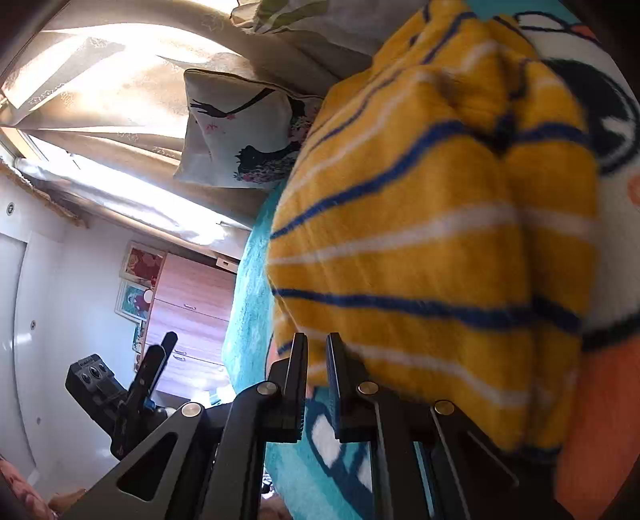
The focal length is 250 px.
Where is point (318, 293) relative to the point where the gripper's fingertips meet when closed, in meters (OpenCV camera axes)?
(0.000, -0.026, 0.010)

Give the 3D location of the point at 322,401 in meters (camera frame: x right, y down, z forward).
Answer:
(0.004, 0.087, 0.154)

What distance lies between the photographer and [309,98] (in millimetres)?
343

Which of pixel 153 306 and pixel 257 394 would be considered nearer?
pixel 257 394

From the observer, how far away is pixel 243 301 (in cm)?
54.0

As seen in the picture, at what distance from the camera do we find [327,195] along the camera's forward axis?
0.13m

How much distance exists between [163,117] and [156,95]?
6.8 cm

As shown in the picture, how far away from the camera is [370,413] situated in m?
0.07

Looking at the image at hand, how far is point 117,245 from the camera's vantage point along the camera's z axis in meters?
1.81

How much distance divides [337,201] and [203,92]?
322 millimetres

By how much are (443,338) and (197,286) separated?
6.431ft

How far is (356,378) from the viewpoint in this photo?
8.6 centimetres

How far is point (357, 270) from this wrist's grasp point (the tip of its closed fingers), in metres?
0.04

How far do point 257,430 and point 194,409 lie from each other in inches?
0.90

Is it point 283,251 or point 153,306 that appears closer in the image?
point 283,251

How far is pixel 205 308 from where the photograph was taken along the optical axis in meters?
1.79

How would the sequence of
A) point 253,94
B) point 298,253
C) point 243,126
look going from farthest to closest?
point 243,126 → point 253,94 → point 298,253

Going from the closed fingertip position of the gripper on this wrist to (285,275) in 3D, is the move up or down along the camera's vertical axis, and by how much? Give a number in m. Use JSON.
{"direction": "up", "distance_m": 0.036}

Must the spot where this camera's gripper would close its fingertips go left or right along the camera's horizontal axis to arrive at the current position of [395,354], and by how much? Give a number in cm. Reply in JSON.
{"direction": "right", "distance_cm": 3.4}

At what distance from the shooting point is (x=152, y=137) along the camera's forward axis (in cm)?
49.5

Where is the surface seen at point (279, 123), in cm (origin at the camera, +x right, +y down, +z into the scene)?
(-6.1, -25.6, 35.6)

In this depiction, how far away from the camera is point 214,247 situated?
1.26 meters

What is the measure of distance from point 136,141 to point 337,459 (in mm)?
831

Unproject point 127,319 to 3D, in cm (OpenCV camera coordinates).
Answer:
(-177.9, 42.5, 179.5)

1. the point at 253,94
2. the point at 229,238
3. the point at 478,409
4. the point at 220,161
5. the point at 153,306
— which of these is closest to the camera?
the point at 478,409

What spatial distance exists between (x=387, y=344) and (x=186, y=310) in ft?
6.39

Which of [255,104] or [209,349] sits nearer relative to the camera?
[255,104]
